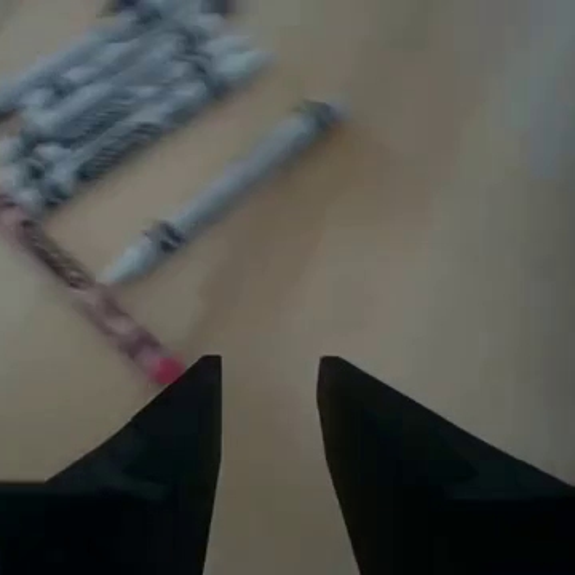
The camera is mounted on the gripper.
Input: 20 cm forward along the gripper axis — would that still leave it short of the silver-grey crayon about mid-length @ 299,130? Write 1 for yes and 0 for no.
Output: 0
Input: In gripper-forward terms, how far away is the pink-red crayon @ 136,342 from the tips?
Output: approx. 4.1 cm
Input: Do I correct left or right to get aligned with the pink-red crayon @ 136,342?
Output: left
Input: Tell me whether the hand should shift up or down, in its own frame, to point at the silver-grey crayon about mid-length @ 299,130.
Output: up
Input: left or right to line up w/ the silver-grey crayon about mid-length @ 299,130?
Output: right
